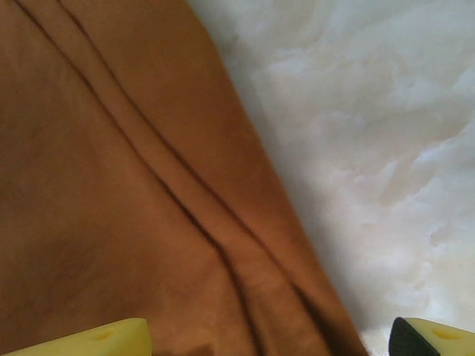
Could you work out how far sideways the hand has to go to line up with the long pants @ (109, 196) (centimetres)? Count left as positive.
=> +9.7
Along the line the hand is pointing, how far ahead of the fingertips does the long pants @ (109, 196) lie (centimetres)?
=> 11.4
